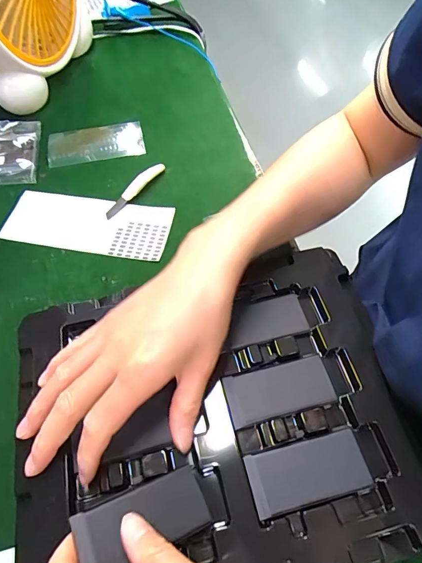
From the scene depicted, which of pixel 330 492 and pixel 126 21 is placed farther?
pixel 126 21

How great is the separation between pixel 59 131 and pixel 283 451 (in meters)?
0.419

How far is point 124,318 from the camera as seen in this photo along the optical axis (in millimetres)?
264

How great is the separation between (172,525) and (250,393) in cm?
9.5

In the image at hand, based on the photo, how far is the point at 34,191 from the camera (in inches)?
16.00

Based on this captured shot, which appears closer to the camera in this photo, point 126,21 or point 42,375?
point 42,375

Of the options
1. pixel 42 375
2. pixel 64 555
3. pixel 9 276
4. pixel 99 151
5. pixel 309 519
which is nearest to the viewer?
pixel 64 555

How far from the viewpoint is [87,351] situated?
266 mm

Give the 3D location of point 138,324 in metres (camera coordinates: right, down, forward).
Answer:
(-0.046, 0.027, 0.253)

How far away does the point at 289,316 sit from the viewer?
0.331 m

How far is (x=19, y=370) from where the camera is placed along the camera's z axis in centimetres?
30.3

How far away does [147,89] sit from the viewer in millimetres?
507

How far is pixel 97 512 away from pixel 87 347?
98 mm

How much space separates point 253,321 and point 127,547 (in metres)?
0.175

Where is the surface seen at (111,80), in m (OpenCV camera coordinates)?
(-0.130, -0.264, 0.505)

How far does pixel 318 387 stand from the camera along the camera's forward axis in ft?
0.947

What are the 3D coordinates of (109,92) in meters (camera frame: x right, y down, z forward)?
(-0.130, -0.243, 0.496)

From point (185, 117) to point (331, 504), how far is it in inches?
16.66

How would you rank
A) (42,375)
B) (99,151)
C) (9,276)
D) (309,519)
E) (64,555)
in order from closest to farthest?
(64,555) → (309,519) → (42,375) → (9,276) → (99,151)

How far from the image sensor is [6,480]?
0.271 meters

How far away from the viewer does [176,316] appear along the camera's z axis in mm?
249

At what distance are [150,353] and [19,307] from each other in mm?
159

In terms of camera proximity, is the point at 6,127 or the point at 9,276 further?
the point at 6,127
